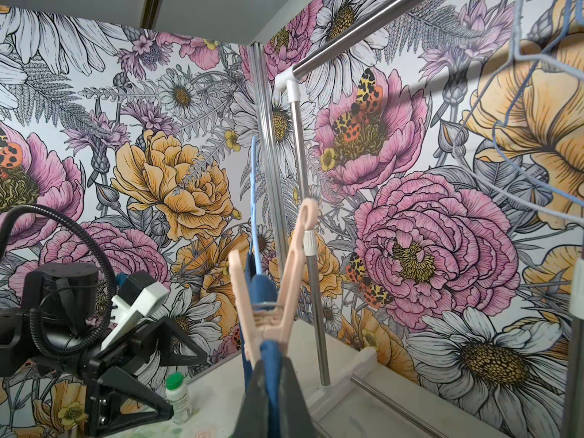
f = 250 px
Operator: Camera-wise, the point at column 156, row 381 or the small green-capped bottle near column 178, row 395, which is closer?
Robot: It looks like the small green-capped bottle near column 178, row 395 is nearer.
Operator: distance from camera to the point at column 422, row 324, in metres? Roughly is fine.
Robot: Depth: 0.61 metres.
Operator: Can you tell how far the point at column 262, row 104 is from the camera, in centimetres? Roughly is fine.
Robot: I'd estimate 85 centimetres.
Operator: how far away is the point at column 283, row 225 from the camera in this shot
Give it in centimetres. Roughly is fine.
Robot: Somewhere near 93 centimetres.
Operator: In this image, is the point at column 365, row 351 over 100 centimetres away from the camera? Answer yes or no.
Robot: no
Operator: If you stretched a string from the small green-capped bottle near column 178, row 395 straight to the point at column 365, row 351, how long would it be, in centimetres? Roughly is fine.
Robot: About 50 centimetres apart.
